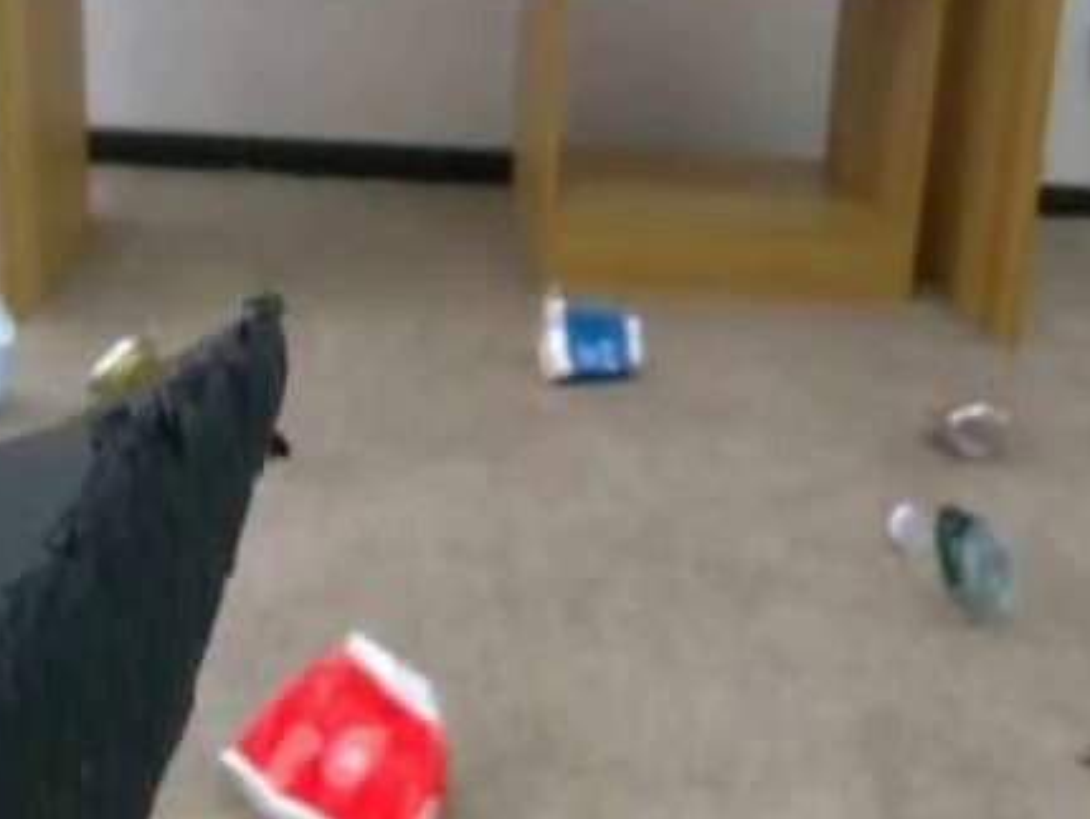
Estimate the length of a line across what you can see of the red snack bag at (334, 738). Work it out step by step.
Real span ≈ 13.7 cm
Opposite edges: (274, 696), (438, 810)
Apparent span = √((438 - 274)² + (810 - 696)²) = 200 px
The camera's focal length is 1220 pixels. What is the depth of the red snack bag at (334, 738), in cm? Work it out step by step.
Distance = focal length · real span / apparent span = 1220 · 13.7 / 200 = 83.6 cm
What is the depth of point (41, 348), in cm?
137.7
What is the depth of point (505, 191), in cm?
210.0
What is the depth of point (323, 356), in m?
1.45
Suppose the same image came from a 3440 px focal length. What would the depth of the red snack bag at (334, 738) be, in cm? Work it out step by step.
Distance = focal length · real span / apparent span = 3440 · 13.7 / 200 = 235.6 cm
